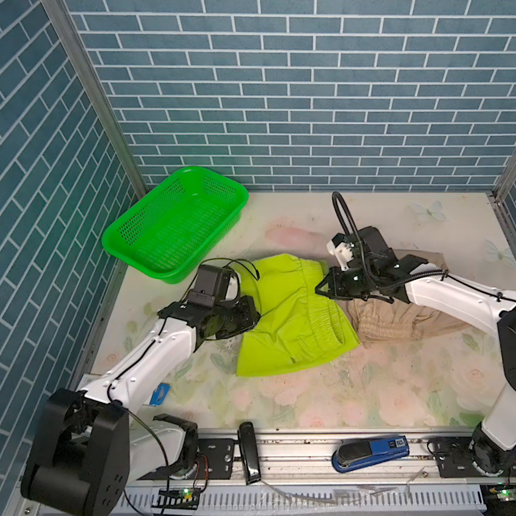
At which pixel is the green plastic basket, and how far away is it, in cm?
(171, 225), 115.8 cm
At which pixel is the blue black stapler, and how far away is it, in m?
(354, 453), 0.712 m
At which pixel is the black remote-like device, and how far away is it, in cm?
(247, 441), 75.0 cm
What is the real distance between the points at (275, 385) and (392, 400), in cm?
26.5
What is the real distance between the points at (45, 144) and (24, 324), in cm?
38.4
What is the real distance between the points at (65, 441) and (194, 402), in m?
0.41
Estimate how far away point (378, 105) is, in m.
1.04
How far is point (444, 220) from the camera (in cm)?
118.7
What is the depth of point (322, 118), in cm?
106.2
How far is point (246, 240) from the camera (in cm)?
112.7
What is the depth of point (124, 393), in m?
0.45
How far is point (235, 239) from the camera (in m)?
1.13
